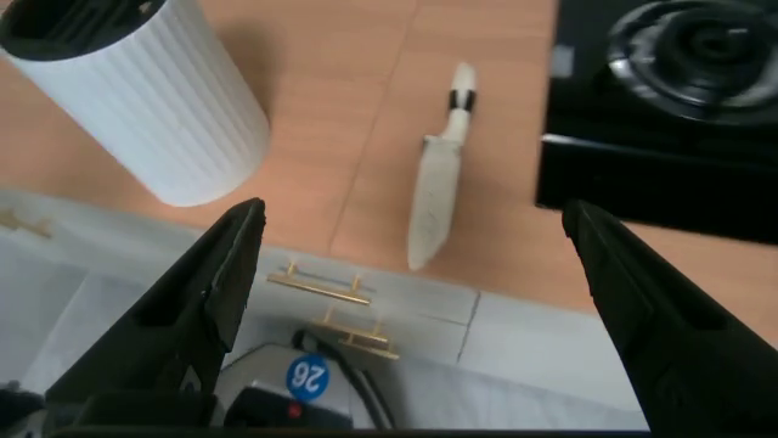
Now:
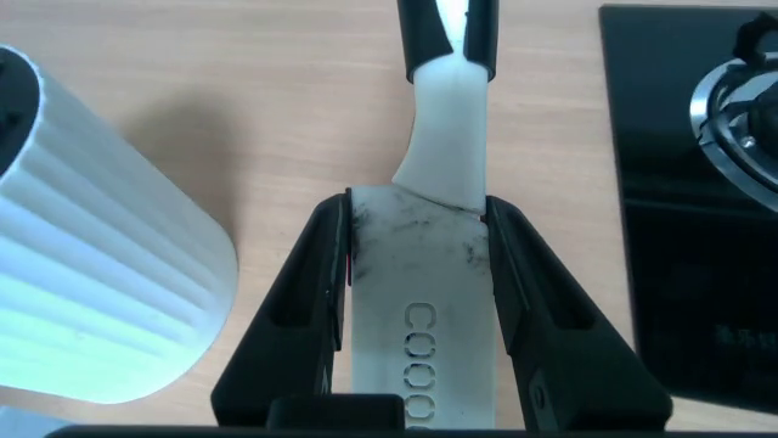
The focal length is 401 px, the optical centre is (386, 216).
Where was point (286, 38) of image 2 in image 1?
out of view
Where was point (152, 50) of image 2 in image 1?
out of view
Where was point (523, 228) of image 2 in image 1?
on the gripper
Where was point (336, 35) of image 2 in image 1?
out of view
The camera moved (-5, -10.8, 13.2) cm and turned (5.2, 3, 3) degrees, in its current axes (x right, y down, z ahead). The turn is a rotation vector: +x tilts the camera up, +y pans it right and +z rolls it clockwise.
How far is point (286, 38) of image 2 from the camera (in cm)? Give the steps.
In image 1: out of view, so can't triangulate
Depth ≈ 53.6 cm
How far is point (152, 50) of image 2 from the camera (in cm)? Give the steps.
In image 1: out of view, so can't triangulate
Depth ≈ 56.2 cm
